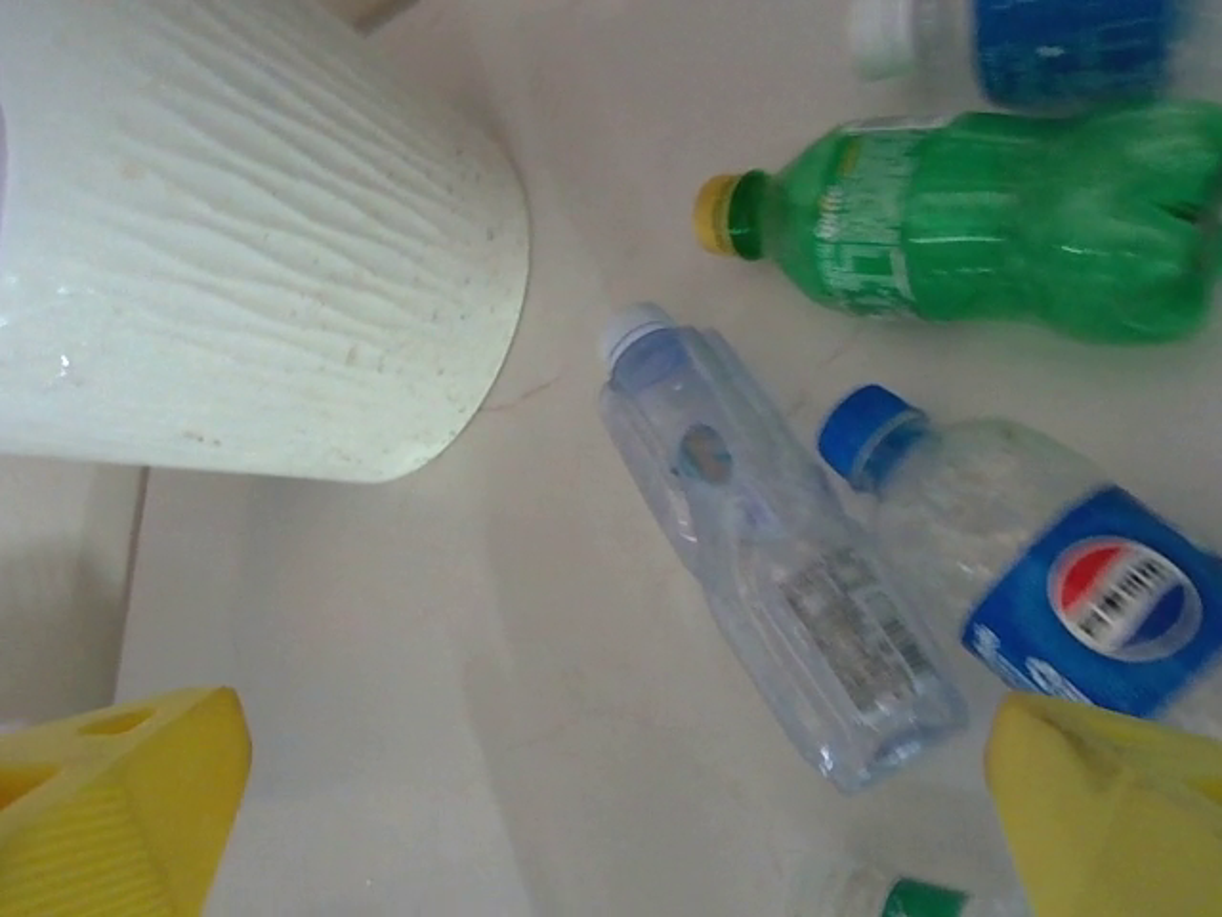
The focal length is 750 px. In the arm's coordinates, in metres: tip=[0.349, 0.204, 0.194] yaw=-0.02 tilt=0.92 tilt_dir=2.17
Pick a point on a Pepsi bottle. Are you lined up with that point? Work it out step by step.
Pepsi bottle: pixel (1062, 583)
Where the gripper would land if lowered straight down: (926, 680)
Gap right in the image ≈ 0.037 m
Gap up in the image ≈ 0.023 m
Image right, in the arm's axes = (cos(yaw), sin(yaw)) = (cos(-0.02), sin(-0.02)) = (1.000, -0.020)
Image up, in the arm's axes = (-sin(yaw), cos(yaw)) = (0.020, 1.000)
Move = gap right × image right + gap up × image up = 0.037 × (1.000, -0.020) + 0.023 × (0.020, 1.000) = (0.037, 0.022) m
Goal = tip + move = (0.349, 0.204) + (0.037, 0.022) = (0.386, 0.226) m
Length of the move = √(0.037² + 0.022²) = 0.043 m
Lined up (within 0.02 m)? 0.043 ≥ 0.02, so no
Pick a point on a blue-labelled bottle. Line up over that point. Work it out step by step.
Blue-labelled bottle: pixel (833, 650)
Where the gripper would land if lowered straight down: (926, 680)
Gap right in the image ≈ -0.023 m
Gap up in the image ≈ 0.008 m
Image right, in the arm's axes = (cos(yaw), sin(yaw)) = (cos(-0.02), sin(-0.02)) = (1.000, -0.020)
Image up, in the arm's axes = (-sin(yaw), cos(yaw)) = (0.020, 1.000)
Move = gap right × image right + gap up × image up = -0.023 × (1.000, -0.020) + 0.008 × (0.020, 1.000) = (-0.023, 0.008) m
Goal = tip + move = (0.349, 0.204) + (-0.023, 0.008) = (0.326, 0.212) m
Length of the move = √((-0.023)² + 0.008²) = 0.024 m
Lined up before moving (within 0.02 m)? 0.024 ≥ 0.02, so no
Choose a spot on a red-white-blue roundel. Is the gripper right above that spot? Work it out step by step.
Red-white-blue roundel: pixel (1117, 593)
Where the gripper would land if lowered straight down: (926, 680)
Gap right in the image ≈ 0.047 m
Gap up in the image ≈ 0.020 m
Image right, in the arm's axes = (cos(yaw), sin(yaw)) = (cos(-0.02), sin(-0.02)) = (1.000, -0.020)
Image up, in the arm's axes = (-sin(yaw), cos(yaw)) = (0.020, 1.000)
Move = gap right × image right + gap up × image up = 0.047 × (1.000, -0.020) + 0.020 × (0.020, 1.000) = (0.047, 0.019) m
Goal = tip + move = (0.349, 0.204) + (0.047, 0.019) = (0.396, 0.223) m
Length of the move = √(0.047² + 0.019²) = 0.051 m
Lined up (within 0.02 m)? 0.051 ≥ 0.02, so no
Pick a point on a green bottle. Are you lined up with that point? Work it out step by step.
Green bottle: pixel (1075, 224)
Where the gripper would land if lowered straight down: (926, 680)
Gap right in the image ≈ 0.050 m
Gap up in the image ≈ 0.108 m
Image right, in the arm's axes = (cos(yaw), sin(yaw)) = (cos(-0.02), sin(-0.02)) = (1.000, -0.020)
Image up, in the arm's axes = (-sin(yaw), cos(yaw)) = (0.020, 1.000)
Move = gap right × image right + gap up × image up = 0.050 × (1.000, -0.020) + 0.108 × (0.020, 1.000) = (0.052, 0.107) m
Goal = tip + move = (0.349, 0.204) + (0.052, 0.107) = (0.401, 0.311) m
Length of the move = √(0.052² + 0.107²) = 0.119 m
Lined up (within 0.02 m)? 0.119 ≥ 0.02, so no
